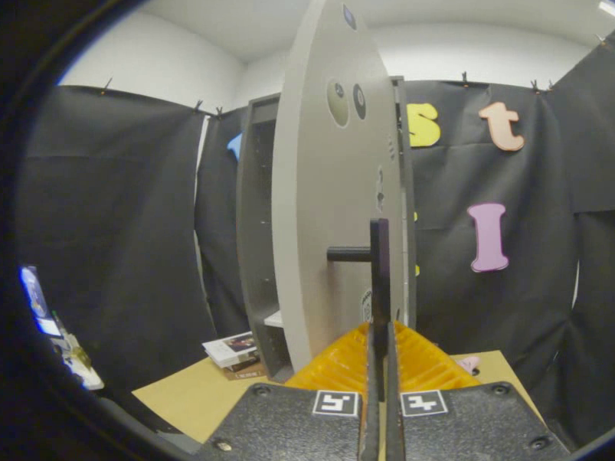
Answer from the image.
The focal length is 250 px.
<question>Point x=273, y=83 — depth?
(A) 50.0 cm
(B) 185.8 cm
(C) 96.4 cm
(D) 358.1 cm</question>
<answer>B</answer>
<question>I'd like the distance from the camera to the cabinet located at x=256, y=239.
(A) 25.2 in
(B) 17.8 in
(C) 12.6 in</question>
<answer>A</answer>
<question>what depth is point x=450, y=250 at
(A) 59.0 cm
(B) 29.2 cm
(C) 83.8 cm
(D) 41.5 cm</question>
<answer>C</answer>
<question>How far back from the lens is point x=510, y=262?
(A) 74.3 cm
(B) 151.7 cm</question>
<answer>A</answer>
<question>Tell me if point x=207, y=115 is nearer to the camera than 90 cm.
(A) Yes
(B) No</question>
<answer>B</answer>
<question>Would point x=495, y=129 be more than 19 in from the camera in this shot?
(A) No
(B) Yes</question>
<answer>B</answer>
